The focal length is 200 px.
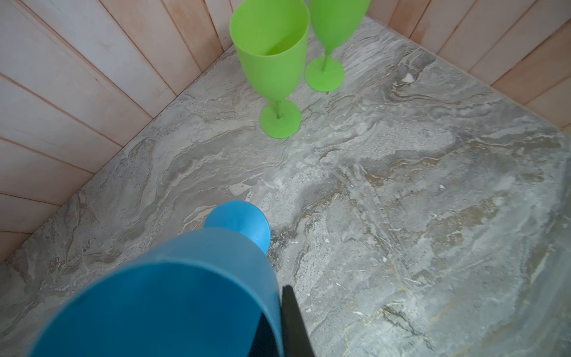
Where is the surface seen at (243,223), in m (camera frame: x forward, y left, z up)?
(0.205, 0.037, -0.038)

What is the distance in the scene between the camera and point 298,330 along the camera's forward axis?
0.068 metres

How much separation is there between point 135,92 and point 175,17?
5.37 inches

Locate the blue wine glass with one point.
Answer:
(172, 294)

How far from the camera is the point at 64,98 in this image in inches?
11.46

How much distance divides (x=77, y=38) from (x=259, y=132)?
0.269 m

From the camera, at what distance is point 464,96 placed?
1.150 feet

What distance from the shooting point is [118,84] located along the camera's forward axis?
13.02 inches

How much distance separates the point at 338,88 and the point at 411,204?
227 millimetres

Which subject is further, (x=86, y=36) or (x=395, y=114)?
(x=395, y=114)

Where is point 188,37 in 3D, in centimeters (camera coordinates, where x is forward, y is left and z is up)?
(36.7, 16.7, 25.2)

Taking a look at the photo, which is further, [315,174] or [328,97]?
[328,97]

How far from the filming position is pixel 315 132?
1.159 ft

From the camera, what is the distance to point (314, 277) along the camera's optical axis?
29.5cm

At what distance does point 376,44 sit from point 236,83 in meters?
0.283

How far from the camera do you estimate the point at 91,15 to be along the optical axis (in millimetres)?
264

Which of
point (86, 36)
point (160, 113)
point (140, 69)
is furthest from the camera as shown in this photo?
point (160, 113)

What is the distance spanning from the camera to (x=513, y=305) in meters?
0.270
